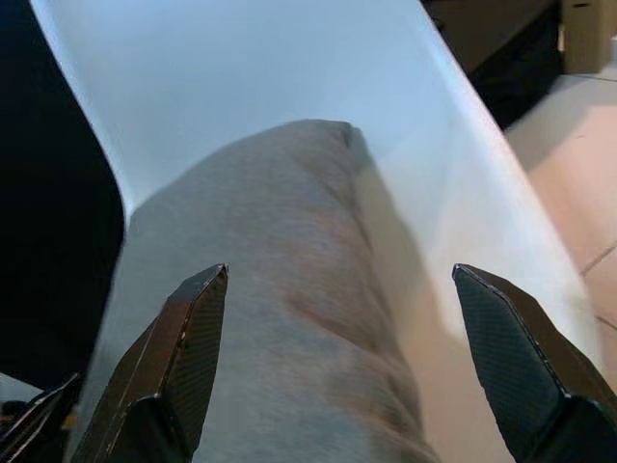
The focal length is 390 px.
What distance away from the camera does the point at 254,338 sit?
207 millimetres

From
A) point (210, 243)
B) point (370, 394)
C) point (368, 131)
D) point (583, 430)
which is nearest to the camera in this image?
point (583, 430)

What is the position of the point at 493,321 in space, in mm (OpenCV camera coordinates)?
(43, 22, 90)

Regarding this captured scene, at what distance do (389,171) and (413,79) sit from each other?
0.092 m

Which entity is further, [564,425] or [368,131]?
[368,131]

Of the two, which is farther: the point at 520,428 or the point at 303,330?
the point at 303,330

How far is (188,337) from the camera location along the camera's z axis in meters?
0.080

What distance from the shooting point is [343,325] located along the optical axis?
22.1 cm

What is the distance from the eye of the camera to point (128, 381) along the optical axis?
2.78 inches

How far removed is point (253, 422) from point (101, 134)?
0.407 m

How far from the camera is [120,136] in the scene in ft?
1.513

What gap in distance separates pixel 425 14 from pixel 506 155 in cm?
16.0

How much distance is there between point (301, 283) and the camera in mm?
233

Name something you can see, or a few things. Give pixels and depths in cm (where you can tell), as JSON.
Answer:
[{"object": "chair shell", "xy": [242, 68]}, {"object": "pillow", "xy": [281, 290], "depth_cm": 22.8}]

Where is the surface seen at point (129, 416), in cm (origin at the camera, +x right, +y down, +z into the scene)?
(-2.9, 3.1, 6.4)

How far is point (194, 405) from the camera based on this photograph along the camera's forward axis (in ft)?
0.265

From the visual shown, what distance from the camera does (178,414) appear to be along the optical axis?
7.4cm

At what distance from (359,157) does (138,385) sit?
37.3 centimetres
